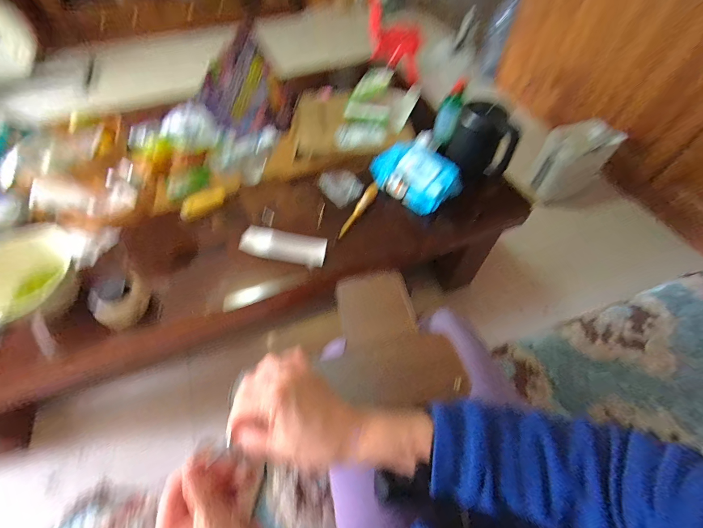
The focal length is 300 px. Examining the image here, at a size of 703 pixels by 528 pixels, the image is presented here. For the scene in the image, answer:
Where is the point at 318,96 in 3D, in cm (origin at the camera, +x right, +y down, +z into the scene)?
(-11.3, -56.9, 103.0)

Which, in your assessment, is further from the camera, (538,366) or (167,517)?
(538,366)

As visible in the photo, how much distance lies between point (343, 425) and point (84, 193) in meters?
0.807

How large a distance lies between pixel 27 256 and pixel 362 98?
0.924 m

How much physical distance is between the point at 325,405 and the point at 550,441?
19.8 centimetres

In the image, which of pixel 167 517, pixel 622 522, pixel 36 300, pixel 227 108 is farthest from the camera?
pixel 227 108

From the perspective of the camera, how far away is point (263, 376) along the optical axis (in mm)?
317

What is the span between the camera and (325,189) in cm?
80.3

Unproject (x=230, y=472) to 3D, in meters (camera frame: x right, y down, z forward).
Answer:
(-0.113, 0.194, 0.282)

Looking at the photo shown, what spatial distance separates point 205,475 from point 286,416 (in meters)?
0.087

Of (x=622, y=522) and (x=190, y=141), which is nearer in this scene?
(x=622, y=522)

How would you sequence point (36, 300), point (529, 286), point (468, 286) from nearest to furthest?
1. point (36, 300)
2. point (529, 286)
3. point (468, 286)

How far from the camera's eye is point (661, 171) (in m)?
1.456

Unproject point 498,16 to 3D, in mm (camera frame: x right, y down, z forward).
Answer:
(888, -1493, 1833)

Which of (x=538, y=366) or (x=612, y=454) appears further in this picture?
(x=538, y=366)

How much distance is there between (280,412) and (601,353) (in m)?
0.694

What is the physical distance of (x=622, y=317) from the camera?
26.42 inches

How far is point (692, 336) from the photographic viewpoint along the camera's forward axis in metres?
0.645

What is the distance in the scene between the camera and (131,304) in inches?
23.66

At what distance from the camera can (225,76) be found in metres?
0.792

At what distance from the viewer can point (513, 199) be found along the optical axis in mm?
863

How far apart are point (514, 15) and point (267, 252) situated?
6.773 ft

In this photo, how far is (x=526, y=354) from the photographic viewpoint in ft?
2.099
